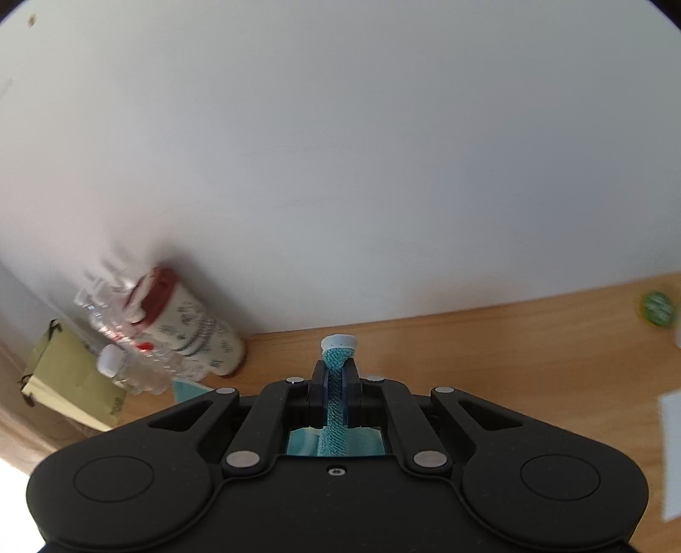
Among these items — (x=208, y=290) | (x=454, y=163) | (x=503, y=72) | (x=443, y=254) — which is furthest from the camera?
(x=208, y=290)

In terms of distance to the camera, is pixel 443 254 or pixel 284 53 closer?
pixel 284 53

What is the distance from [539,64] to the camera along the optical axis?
5.19 inches

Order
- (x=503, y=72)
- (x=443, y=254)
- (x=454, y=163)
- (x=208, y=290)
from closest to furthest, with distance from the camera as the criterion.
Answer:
(x=503, y=72)
(x=454, y=163)
(x=443, y=254)
(x=208, y=290)

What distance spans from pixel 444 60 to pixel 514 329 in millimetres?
242

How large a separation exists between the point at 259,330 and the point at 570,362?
1.271 ft

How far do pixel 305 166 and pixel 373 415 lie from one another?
201 mm

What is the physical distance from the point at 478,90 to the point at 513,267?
0.167 m

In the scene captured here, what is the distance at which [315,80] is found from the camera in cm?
17.9

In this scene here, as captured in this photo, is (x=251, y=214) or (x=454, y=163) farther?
(x=251, y=214)

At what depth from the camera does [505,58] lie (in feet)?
0.451

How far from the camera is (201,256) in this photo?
0.342 meters

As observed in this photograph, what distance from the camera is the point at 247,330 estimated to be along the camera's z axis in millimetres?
450

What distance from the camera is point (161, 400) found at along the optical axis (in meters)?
0.459

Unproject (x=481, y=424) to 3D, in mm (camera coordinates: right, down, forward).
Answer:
(38, 34, 74)

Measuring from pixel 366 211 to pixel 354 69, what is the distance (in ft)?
0.386

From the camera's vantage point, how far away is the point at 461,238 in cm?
25.6

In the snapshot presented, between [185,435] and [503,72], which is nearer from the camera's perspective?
[185,435]

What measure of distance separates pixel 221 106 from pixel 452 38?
17.3cm

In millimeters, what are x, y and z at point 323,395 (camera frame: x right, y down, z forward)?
(-5, 32, 99)

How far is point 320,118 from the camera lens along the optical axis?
0.657 ft

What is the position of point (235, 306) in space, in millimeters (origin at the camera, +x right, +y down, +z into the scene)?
(-139, 15, 408)

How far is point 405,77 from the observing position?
166 millimetres
